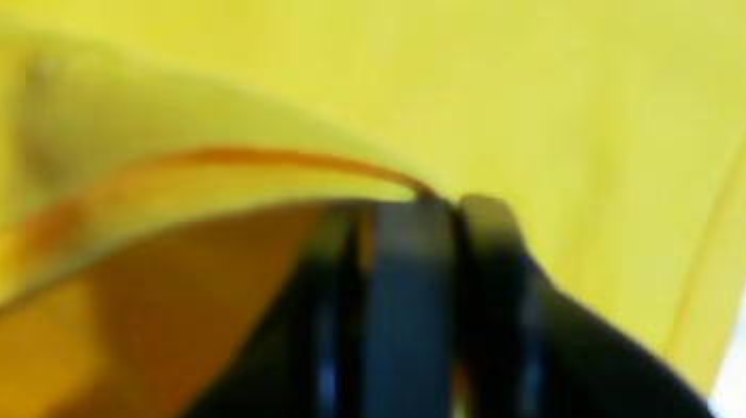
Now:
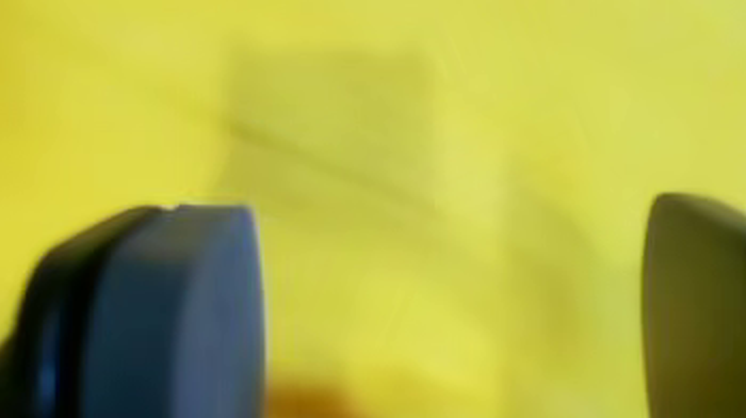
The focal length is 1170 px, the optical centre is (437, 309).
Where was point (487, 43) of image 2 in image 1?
[540, 42]
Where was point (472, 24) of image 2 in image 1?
[530, 24]
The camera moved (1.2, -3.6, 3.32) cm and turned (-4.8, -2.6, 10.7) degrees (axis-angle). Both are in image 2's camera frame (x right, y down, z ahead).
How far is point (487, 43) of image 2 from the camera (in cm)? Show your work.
Same point in image 1: (540, 42)
Lens distortion: small
With the camera's turn undone = (540, 42) rotated by (4.8, 2.6, -10.7) degrees = (534, -84)
Shift in y = -84 - 43 = -127 px
Pixels from centre = -84 - 309 = -393 px
Depth = (focal length * move down - pixels from centre * move ahead) / shift = (1170 * (-3.6) - (-393) * 3.32) / (-127) = (-4212 - (-1304.76)) / (-127) = -2907.24 / (-127) = 22.9 cm
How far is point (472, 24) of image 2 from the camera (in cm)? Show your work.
Same point in image 1: (530, 24)
Lens distortion: small
With the camera's turn undone = (530, 24) rotated by (4.8, 2.6, -10.7) degrees = (521, -101)
Shift in y = -101 - 24 = -125 px
Pixels from centre = -101 - 309 = -410 px
Depth = (focal length * move down - pixels from centre * move ahead) / shift = (1170 * (-3.6) - (-410) * 3.32) / (-125) = (-4212 - (-1361.2)) / (-125) = -2850.8 / (-125) = 22.8 cm
